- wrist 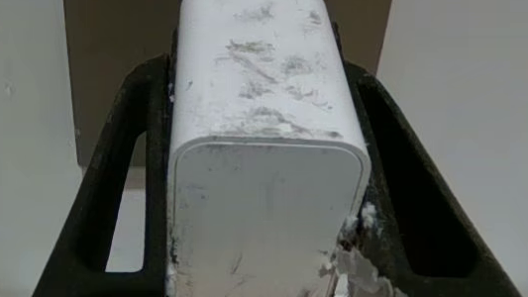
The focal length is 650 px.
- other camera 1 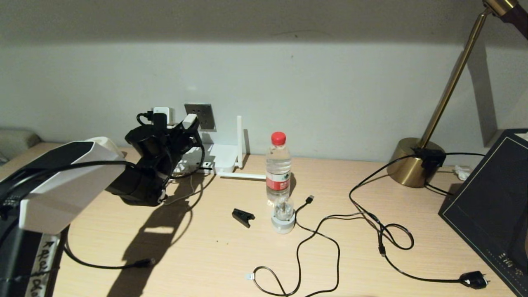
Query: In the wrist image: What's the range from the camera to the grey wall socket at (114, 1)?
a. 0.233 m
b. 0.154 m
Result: b. 0.154 m
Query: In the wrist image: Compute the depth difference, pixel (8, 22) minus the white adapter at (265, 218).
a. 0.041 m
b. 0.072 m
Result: b. 0.072 m
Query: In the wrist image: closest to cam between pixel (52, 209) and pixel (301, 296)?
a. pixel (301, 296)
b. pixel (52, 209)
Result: a. pixel (301, 296)
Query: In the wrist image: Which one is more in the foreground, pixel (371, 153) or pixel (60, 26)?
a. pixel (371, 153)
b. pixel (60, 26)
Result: a. pixel (371, 153)
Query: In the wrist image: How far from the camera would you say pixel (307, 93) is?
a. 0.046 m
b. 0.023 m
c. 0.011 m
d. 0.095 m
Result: d. 0.095 m
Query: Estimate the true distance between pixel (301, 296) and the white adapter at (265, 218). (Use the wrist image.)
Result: 0.019 m
